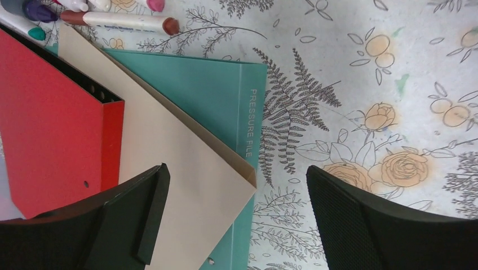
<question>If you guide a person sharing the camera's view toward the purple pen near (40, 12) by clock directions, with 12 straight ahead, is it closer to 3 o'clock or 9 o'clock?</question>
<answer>9 o'clock.</answer>
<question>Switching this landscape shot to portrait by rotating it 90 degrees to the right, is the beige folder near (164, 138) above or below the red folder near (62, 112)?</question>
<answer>Below.</answer>
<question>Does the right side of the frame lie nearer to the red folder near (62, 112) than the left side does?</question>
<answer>No.</answer>
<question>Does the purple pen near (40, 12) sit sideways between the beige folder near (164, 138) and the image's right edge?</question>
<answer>No.</answer>
